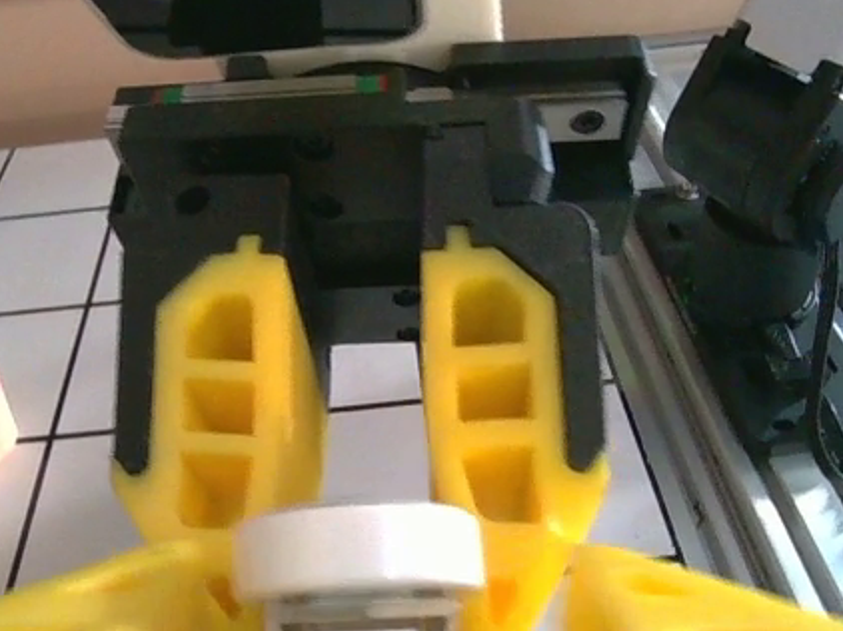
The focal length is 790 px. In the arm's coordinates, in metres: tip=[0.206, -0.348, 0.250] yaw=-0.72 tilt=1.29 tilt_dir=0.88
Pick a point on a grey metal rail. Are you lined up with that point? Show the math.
Grey metal rail: pixel (690, 414)
Going straight down, the gripper lands at: (379, 583)
Error right in the picture ≈ 0.135 m
Error up in the picture ≈ 0.204 m
Picture right, in the arm's axes = (cos(yaw), sin(yaw)) = (cos(-0.72), sin(-0.72)) = (0.752, -0.659)
Picture up, in the arm's axes = (-sin(yaw), cos(yaw)) = (0.659, 0.752)
Move = error right × picture right + error up × picture up = 0.135 × (0.752, -0.659) + 0.204 × (0.659, 0.752) = (0.236, 0.064) m
Target = tip + move = (0.206, -0.348) + (0.236, 0.064) = (0.442, -0.284) m
Length of the move = √(0.236² + 0.064²) = 0.245 m
Lined up (within 0.02 m)? 0.245 ≥ 0.02, so no
